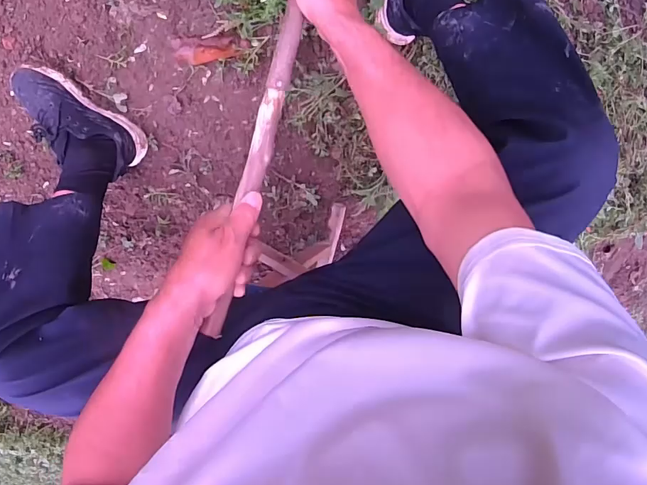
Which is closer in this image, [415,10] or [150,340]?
[150,340]

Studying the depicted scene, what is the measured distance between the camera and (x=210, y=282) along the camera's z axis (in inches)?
14.87

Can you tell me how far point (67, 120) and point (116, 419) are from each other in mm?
471

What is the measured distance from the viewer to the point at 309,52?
0.678 meters

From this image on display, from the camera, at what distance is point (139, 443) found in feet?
1.111

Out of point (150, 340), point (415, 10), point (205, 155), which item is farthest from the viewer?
point (205, 155)

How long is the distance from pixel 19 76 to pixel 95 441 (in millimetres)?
581

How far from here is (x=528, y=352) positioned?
21.4 cm

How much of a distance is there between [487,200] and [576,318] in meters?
0.135

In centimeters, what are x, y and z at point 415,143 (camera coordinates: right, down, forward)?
(8.0, -8.0, 35.6)

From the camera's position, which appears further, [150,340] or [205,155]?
[205,155]

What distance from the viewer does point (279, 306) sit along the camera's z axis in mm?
512

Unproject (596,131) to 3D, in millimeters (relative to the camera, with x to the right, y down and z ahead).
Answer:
(254, -83, 330)

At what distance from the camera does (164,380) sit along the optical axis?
36.0cm

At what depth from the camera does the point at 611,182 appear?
0.364 m

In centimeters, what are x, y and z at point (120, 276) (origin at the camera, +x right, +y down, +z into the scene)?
(-43.2, 8.4, 86.8)

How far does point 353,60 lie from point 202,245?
0.746ft

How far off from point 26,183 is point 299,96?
0.551 meters

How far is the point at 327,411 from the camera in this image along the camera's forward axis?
27.8 centimetres

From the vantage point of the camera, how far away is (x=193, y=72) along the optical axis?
66.2 cm

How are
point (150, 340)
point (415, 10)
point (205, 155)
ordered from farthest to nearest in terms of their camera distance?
1. point (205, 155)
2. point (415, 10)
3. point (150, 340)

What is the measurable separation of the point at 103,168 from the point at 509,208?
1.830ft
